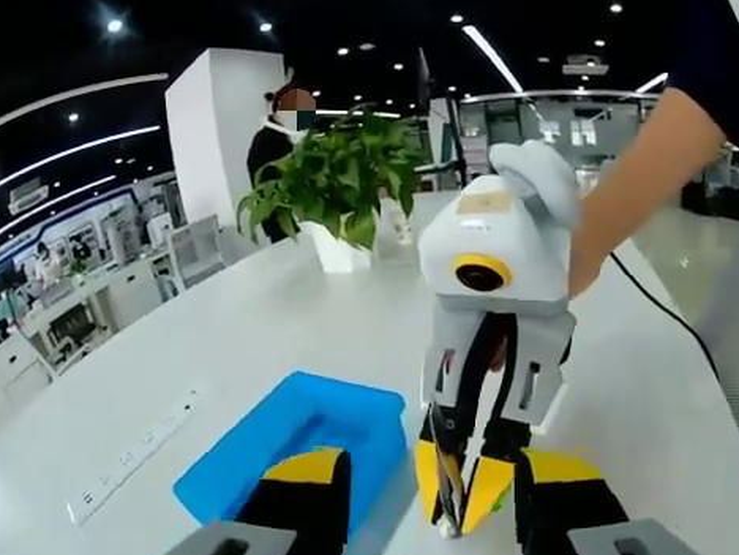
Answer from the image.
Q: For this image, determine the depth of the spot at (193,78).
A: 262.3 cm
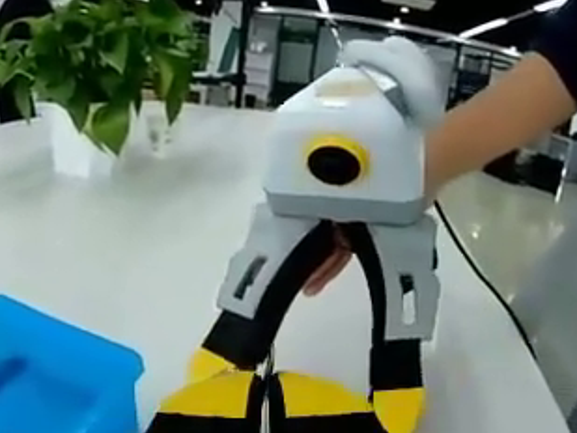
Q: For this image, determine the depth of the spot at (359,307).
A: 35.9 cm
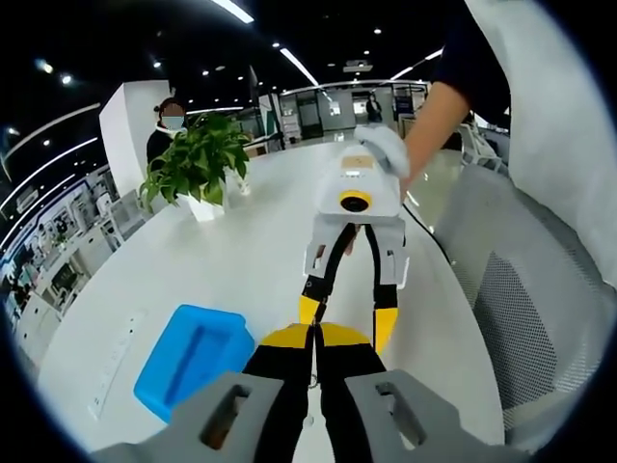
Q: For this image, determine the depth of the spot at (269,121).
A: 169.9 cm
